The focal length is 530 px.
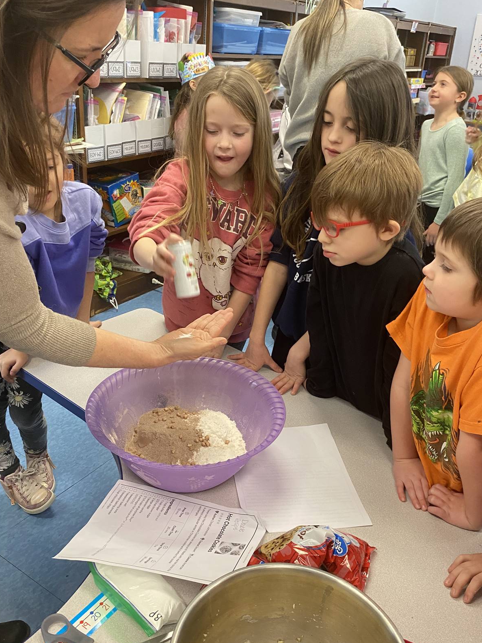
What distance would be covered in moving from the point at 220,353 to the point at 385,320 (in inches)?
18.4

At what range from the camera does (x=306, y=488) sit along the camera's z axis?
104 cm

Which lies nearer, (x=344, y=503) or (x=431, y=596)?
(x=431, y=596)

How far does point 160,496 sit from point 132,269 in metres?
2.84

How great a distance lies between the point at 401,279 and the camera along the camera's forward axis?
1171 mm

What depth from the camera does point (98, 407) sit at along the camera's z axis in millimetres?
1059

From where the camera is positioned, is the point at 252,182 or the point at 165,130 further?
the point at 165,130

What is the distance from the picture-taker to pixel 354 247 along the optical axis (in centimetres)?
116

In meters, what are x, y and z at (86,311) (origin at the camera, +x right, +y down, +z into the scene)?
(-0.57, -0.04, 1.93)

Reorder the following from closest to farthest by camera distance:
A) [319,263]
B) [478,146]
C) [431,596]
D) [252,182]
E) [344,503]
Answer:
[431,596] < [344,503] < [319,263] < [252,182] < [478,146]

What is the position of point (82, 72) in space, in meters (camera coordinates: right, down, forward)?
(-0.25, -0.40, 0.83)

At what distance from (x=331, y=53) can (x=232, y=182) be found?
0.99m

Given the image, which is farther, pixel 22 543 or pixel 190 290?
pixel 22 543

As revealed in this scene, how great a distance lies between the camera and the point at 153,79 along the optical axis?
125 inches

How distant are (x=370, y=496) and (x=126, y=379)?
559 mm

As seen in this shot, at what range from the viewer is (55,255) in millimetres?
1627

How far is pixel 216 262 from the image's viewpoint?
5.26 feet

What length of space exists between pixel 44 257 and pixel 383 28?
165 cm

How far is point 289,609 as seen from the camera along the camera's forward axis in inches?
29.8

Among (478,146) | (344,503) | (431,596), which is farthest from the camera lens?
(478,146)

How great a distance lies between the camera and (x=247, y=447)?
1.11 meters

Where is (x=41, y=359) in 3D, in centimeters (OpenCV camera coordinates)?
(-54, 10, 142)

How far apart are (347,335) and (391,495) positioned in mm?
395
